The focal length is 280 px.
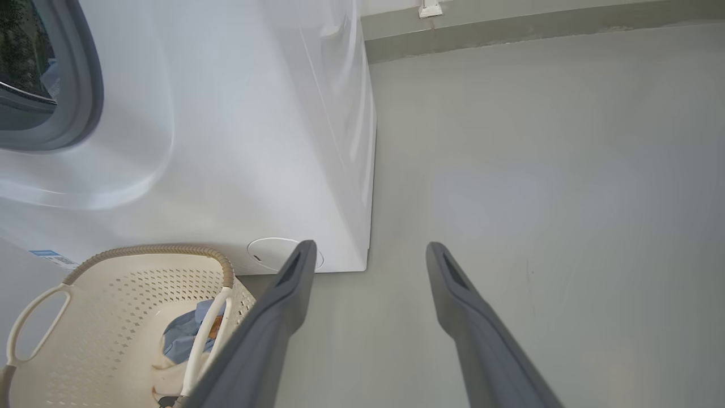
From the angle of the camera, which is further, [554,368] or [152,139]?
[554,368]

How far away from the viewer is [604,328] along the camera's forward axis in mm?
324

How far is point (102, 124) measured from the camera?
0.799ft

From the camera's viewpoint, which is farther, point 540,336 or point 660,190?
point 660,190

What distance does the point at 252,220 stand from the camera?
319 millimetres

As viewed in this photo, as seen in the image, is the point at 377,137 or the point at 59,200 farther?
the point at 377,137

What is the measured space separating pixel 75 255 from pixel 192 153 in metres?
0.392

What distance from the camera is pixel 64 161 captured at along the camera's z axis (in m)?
0.284

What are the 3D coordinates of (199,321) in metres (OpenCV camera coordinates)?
(-0.218, 0.157, 0.363)

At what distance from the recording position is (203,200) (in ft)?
0.963

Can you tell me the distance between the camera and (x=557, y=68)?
2.145ft

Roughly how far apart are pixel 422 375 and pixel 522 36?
872 mm

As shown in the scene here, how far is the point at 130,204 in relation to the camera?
307 mm

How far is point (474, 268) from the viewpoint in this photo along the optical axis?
1.327 feet

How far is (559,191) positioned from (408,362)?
1.198ft

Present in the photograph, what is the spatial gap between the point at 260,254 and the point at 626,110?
73.4cm

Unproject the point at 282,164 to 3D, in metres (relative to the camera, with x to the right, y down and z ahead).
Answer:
(-0.072, -0.035, 0.247)
